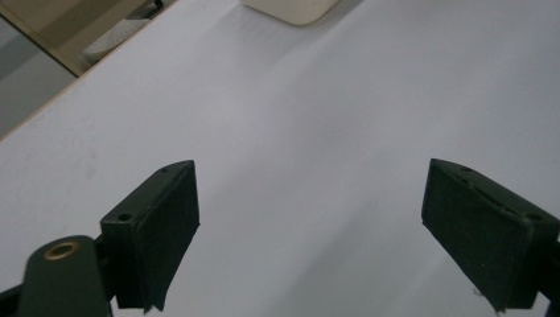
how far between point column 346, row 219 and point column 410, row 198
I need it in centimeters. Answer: 3.7
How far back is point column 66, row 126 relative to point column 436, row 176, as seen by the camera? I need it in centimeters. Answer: 23.5
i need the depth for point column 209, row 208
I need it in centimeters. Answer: 20.2
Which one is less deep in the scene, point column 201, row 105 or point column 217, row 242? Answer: point column 217, row 242
